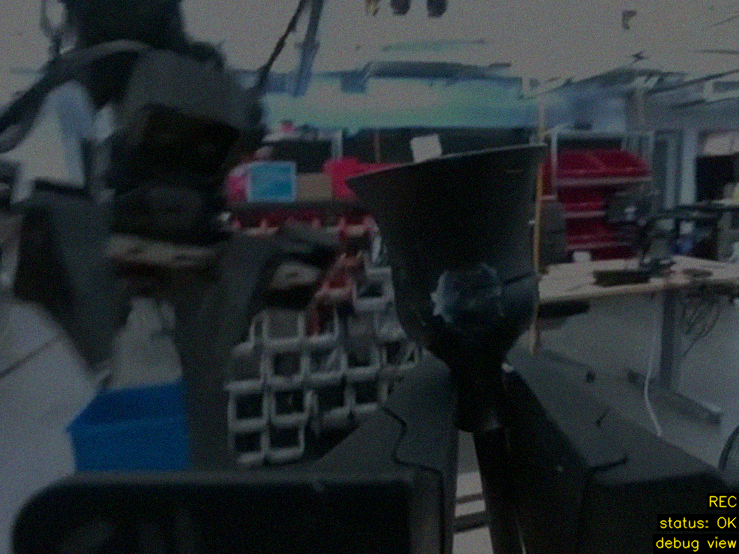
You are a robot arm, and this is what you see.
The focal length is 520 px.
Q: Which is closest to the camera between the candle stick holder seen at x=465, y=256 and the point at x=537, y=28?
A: the candle stick holder seen at x=465, y=256
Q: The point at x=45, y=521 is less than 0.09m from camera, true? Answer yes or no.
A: yes
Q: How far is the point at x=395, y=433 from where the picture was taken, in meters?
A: 0.07m
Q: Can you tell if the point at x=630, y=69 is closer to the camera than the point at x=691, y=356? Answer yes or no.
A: no
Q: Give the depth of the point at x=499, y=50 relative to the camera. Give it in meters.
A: 4.69m
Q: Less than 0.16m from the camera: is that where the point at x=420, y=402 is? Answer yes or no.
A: yes
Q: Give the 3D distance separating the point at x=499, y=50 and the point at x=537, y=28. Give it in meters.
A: 0.39m
